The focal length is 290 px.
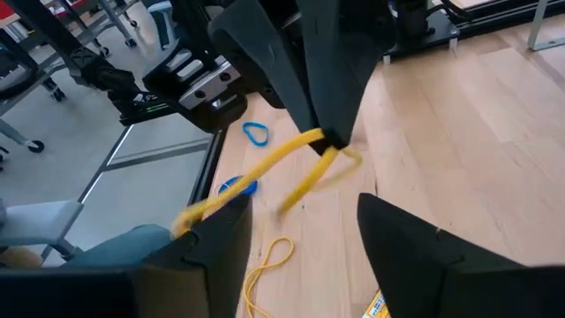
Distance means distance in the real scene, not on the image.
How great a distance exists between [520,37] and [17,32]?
4.311 metres

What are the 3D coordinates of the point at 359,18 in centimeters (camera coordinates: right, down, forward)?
(3.4, -6.1, 12.5)

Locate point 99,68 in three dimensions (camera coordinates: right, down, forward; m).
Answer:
(-0.362, -0.178, 0.568)

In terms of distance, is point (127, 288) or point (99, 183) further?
point (99, 183)

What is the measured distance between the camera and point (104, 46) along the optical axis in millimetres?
3862

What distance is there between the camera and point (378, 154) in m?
0.371

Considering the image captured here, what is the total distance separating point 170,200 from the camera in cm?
168.1

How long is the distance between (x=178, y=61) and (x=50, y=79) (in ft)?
14.004

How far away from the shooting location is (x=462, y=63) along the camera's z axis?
44.2cm

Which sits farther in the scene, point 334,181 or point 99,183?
point 99,183

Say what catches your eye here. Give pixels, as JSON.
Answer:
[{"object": "yellow rubber band", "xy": [256, 170]}]

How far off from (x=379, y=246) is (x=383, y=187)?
260 millimetres

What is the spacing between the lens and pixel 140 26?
13.430 feet

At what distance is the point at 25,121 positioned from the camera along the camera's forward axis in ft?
11.320

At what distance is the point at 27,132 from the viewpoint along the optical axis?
125.69 inches

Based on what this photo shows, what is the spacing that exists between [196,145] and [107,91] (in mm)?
1410

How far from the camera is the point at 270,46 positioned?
11.6cm

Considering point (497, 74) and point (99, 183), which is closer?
point (497, 74)
